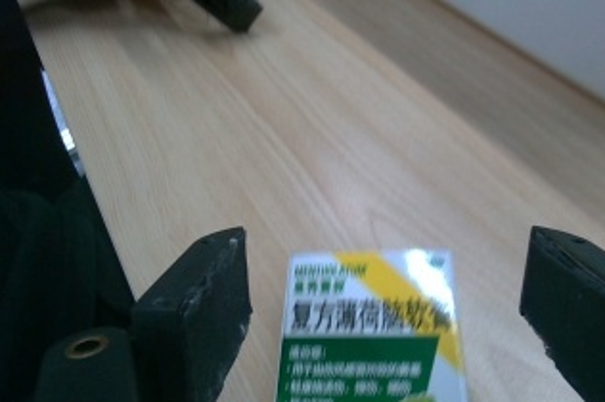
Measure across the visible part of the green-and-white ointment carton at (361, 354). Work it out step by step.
Physical span: about 4.5 cm
Opposite edges: (282, 354), (460, 354)
Span in the image = 460 - 282 = 178 px
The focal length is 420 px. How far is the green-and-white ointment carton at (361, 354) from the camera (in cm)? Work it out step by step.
Distance from the camera = focal length * physical span / span in the image = 420 * 4.5 / 178 = 10.6 cm
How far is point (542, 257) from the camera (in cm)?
9.0
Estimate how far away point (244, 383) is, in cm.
14.9
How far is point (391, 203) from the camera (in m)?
0.181
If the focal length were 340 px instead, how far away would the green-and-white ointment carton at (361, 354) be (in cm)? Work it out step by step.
Distance from the camera = focal length * physical span / span in the image = 340 * 4.5 / 178 = 8.6 cm
